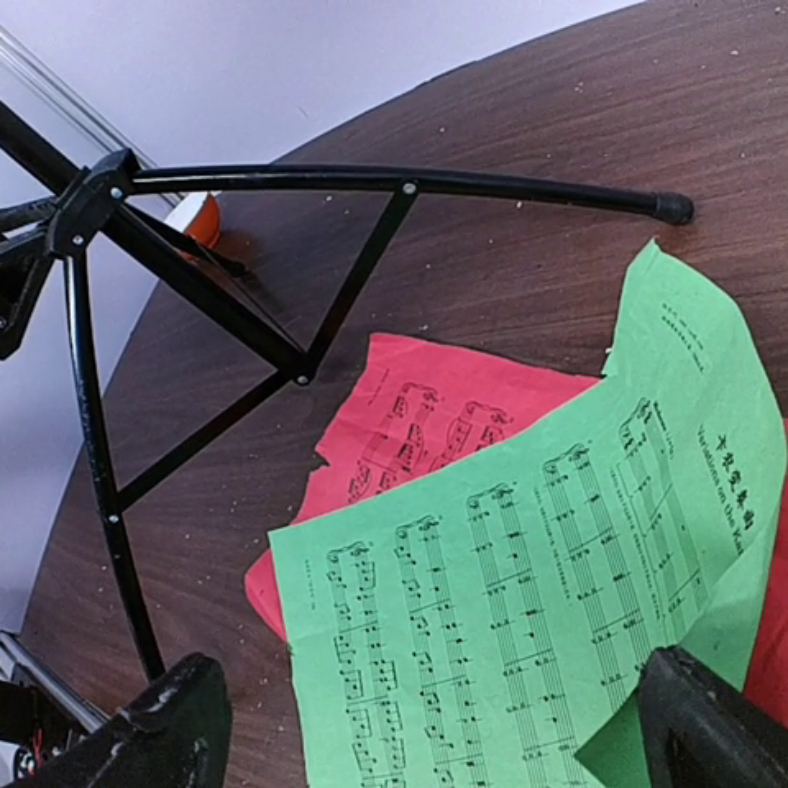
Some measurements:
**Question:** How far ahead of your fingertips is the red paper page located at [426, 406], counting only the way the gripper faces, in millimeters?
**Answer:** 227

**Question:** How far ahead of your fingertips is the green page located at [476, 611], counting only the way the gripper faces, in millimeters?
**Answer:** 120

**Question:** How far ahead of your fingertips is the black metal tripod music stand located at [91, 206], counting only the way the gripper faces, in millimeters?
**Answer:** 188

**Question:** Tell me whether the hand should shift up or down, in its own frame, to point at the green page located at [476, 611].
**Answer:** down

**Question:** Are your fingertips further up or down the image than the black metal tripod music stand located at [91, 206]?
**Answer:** Down

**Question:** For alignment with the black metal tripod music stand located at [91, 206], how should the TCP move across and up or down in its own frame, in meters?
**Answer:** left: 0.17 / up: 0.08

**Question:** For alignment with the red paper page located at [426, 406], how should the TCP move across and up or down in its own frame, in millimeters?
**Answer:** left: 1 / down: 48

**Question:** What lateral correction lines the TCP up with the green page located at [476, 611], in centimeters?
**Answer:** right: 2

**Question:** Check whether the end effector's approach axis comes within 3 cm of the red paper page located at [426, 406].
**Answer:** No

